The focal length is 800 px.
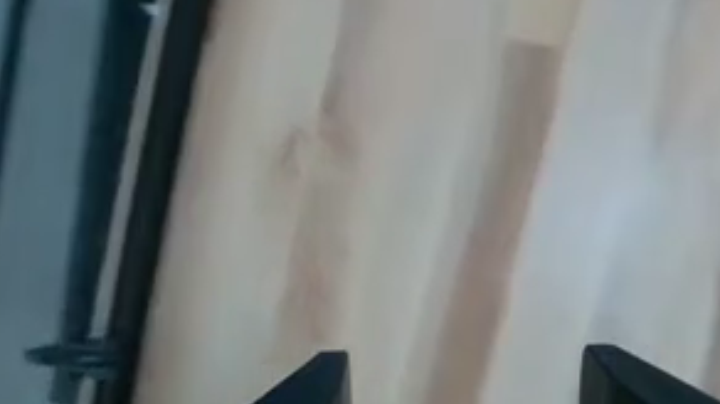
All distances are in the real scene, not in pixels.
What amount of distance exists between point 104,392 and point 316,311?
0.518 feet

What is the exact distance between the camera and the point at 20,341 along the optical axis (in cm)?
187.8

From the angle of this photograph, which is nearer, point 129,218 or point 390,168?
point 390,168

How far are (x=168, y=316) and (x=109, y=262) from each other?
5.1cm

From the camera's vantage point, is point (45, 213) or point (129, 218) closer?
point (129, 218)

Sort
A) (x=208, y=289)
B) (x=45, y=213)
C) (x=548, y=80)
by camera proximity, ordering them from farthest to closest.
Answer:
(x=45, y=213) > (x=208, y=289) > (x=548, y=80)

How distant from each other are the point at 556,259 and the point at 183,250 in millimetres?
236

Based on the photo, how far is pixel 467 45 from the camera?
0.409 metres

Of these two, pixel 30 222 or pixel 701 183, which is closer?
pixel 701 183

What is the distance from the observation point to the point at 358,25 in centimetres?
44.3

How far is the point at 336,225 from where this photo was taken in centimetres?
44.2

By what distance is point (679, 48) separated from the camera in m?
0.355

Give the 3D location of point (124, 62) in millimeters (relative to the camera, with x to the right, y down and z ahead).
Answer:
(-263, -155, 912)

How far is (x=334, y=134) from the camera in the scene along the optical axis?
0.447 meters

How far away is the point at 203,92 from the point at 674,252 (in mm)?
293

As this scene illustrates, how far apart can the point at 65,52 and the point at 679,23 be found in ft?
5.638

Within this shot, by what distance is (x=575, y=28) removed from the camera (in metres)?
0.380

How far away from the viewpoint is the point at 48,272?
1839 mm

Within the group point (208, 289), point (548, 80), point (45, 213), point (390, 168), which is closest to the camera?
point (548, 80)

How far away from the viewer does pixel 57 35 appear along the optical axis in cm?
186.8

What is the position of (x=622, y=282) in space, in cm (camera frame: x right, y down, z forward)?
(12.0, 3.7, 36.1)

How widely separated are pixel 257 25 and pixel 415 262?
17.4 centimetres

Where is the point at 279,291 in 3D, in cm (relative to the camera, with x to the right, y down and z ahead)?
(-4.6, 5.2, 46.0)
